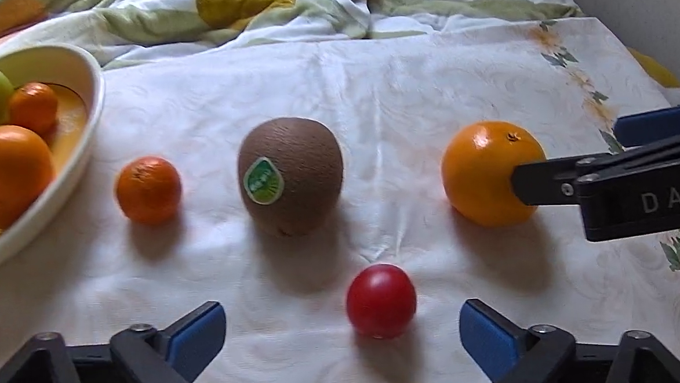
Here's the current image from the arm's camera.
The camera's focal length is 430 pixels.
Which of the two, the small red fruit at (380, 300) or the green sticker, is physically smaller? green sticker
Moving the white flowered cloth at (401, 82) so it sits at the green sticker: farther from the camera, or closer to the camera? closer
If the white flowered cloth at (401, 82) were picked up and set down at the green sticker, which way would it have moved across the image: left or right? left
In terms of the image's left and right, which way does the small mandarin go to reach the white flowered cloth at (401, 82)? right
